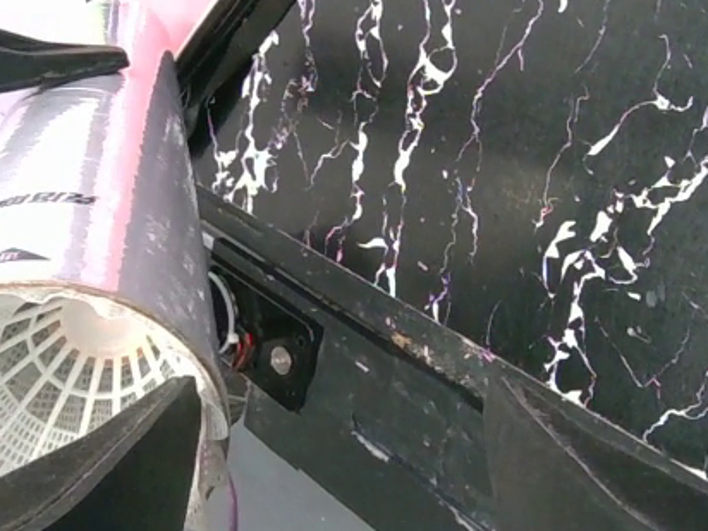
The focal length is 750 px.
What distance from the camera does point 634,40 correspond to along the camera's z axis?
329 millimetres

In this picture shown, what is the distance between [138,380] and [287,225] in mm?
347

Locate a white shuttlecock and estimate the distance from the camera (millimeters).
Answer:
(7, 384), 151 millimeters

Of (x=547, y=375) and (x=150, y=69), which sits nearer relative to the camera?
(x=150, y=69)

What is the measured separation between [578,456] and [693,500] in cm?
1.7

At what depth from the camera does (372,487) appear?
0.476 m

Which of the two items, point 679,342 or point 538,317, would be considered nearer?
point 679,342

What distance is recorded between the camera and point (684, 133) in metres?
0.319

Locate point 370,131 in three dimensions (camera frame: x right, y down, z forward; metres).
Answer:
(0.010, -0.078, 0.441)

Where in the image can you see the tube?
(76, 169)

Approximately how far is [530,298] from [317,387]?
7.15 inches

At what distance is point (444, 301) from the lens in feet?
1.376

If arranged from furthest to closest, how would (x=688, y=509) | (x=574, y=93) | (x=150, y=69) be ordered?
1. (x=574, y=93)
2. (x=150, y=69)
3. (x=688, y=509)

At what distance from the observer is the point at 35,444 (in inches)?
5.99

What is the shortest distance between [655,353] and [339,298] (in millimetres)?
206

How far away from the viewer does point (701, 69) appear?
0.311 m

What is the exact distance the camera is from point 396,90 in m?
0.424

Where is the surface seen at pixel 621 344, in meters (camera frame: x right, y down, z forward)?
(0.126, 0.037, 0.349)

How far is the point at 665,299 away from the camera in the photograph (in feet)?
1.090
